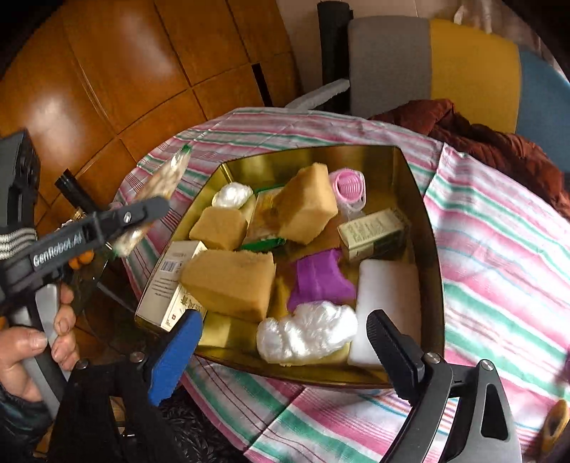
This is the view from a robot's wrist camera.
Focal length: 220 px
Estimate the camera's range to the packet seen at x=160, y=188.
It's about 14.2 cm away.

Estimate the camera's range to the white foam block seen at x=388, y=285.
It's about 17.0 cm away.

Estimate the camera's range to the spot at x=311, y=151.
It's about 28.6 cm away.

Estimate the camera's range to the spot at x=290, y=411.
It's about 14.7 cm away.

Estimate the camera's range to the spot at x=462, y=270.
It's about 17.5 cm away.

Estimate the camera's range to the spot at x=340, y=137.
It's about 37.7 cm away.

